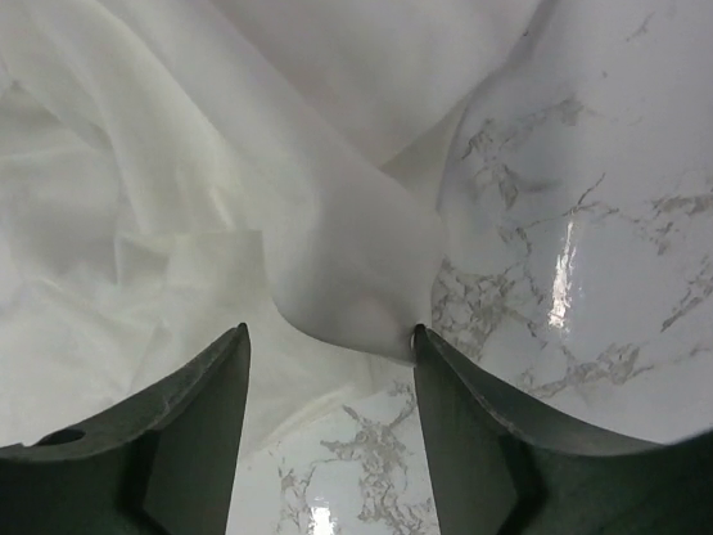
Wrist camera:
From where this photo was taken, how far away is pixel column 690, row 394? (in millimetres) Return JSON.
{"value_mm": 162}
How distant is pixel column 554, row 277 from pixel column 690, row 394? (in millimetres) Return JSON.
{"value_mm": 56}
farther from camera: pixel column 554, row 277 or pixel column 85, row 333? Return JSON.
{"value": "pixel column 85, row 333"}
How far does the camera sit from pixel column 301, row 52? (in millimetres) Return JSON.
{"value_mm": 165}
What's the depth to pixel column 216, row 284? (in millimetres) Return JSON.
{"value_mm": 185}
